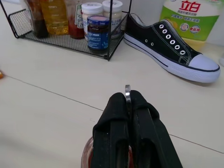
farther-by the yellow detergent bottle at (193, 19) vs the surface at (155, 127): 28.9 cm
distance camera to the surface at (67, 44): 40.0 cm
distance camera to the surface at (37, 146): 19.4 cm
range to the surface at (98, 6): 35.8 cm
the surface at (197, 147) camera depth: 20.9 cm
depth of the surface at (155, 61): 36.8 cm
d(the surface at (74, 17), the yellow detergent bottle at (193, 19)): 31.9 cm
distance from the surface at (197, 147) to the surface at (98, 6): 37.4 cm
